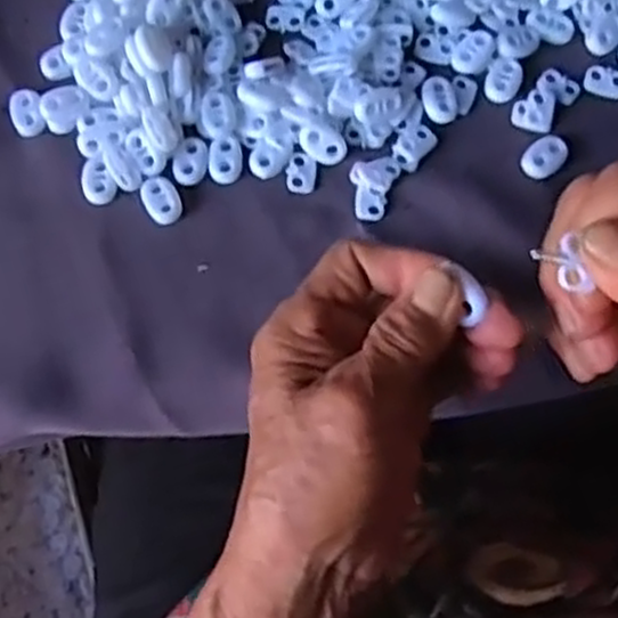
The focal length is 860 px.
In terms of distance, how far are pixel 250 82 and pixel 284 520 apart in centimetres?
20.4

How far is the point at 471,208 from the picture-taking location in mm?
380

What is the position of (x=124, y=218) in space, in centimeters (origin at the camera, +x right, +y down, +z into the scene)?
(-8.1, -4.0, 37.1)

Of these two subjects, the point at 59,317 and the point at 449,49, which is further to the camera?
the point at 449,49

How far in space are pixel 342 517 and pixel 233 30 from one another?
0.236 metres

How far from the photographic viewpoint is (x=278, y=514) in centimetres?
26.0

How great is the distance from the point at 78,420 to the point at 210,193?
112mm

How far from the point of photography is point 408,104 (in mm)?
388

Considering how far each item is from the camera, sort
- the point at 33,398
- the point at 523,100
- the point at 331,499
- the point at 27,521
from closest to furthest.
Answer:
the point at 331,499, the point at 33,398, the point at 523,100, the point at 27,521

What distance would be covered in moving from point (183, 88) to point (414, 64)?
109 millimetres

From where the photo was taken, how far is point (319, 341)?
0.919ft

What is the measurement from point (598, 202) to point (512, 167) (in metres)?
0.123

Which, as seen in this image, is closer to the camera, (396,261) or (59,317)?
(396,261)

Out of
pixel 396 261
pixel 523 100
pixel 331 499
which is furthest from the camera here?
pixel 523 100

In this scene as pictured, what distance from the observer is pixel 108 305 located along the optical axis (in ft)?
1.186

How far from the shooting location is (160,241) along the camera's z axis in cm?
36.9

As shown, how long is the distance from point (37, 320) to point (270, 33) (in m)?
0.171

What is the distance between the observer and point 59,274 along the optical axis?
36.4cm

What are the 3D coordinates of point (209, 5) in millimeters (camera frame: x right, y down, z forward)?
(-46, -142, 390)

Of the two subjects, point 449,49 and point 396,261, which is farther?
point 449,49

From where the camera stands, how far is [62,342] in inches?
13.96

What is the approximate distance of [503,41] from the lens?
39.7 cm

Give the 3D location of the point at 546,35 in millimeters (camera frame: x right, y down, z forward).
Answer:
(111, -128, 403)
